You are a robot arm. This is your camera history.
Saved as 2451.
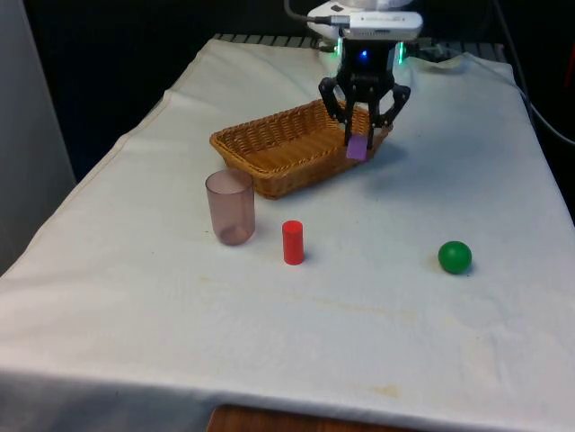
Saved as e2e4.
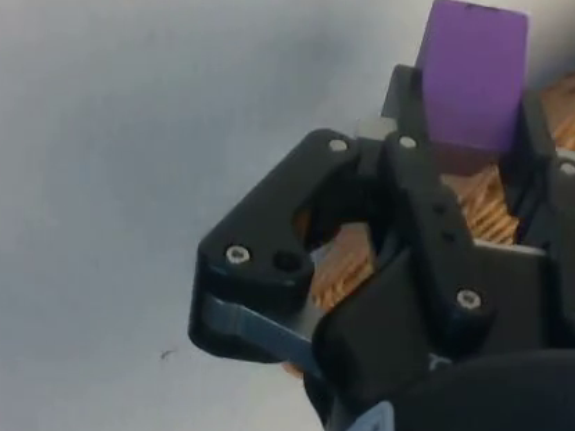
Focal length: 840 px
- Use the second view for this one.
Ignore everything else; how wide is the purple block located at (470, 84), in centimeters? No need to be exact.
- Somewhere near 3 cm.
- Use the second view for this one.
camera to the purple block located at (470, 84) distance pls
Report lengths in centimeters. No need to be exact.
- 22 cm.
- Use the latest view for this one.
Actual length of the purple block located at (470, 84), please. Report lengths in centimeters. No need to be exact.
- around 4 cm
